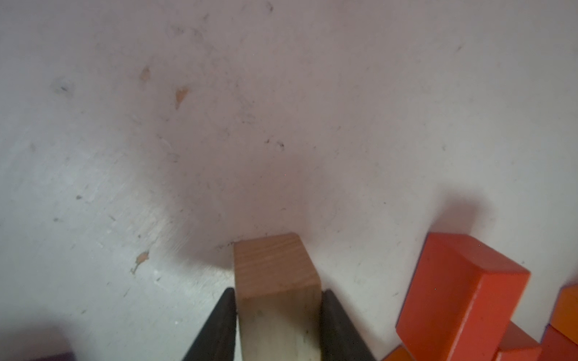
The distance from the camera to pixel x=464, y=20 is 100 millimeters.
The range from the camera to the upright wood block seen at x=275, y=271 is 90 millimeters.
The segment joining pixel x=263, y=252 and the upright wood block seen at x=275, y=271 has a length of 11 millimeters.
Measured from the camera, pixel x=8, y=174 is 74 millimeters away.
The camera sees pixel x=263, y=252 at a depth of 98 millimeters.
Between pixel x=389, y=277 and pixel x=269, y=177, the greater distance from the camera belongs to pixel x=389, y=277.
